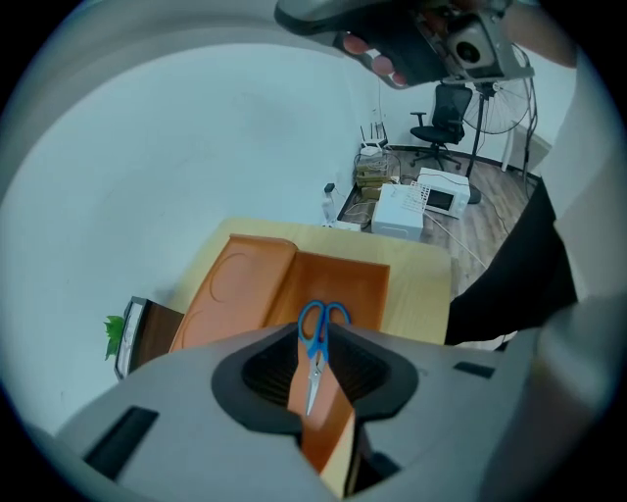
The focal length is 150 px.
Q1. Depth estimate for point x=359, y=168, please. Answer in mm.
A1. Around 1342 millimetres.

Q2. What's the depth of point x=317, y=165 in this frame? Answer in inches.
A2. Roughly 35.6 inches from the viewpoint.

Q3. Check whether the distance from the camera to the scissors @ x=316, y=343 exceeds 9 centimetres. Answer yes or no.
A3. Yes.

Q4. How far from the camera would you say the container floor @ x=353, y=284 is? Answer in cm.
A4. The camera is 21.0 centimetres from the container floor @ x=353, y=284.

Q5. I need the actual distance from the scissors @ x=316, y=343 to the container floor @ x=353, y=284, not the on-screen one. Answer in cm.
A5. roughly 9.7 centimetres

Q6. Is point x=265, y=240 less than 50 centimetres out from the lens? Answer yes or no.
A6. Yes.

